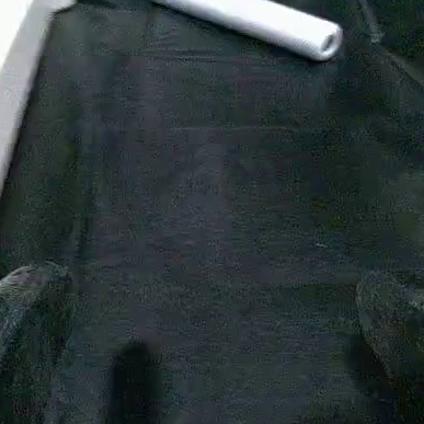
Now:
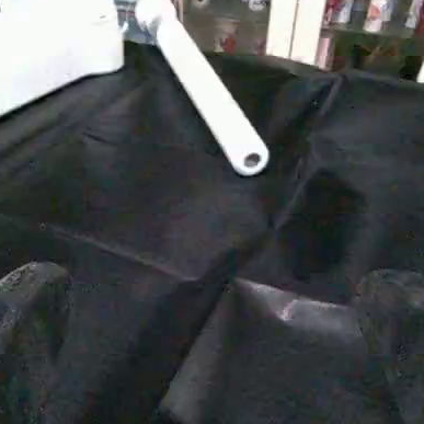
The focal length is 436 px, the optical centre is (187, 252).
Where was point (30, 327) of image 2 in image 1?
on the gripper
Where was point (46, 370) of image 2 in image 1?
on the gripper
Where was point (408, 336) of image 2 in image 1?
on the gripper
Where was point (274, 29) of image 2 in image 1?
out of view
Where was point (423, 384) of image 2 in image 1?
on the gripper
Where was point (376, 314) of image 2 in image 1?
on the gripper
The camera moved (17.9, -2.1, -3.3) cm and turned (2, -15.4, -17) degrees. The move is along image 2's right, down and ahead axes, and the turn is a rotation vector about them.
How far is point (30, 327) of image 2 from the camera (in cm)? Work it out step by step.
Match in image 1: it moves with the camera, so can't triangulate
Depth ≈ 7.7 cm
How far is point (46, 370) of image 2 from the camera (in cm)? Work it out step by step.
Match in image 1: it moves with the camera, so can't triangulate
Depth ≈ 8.4 cm
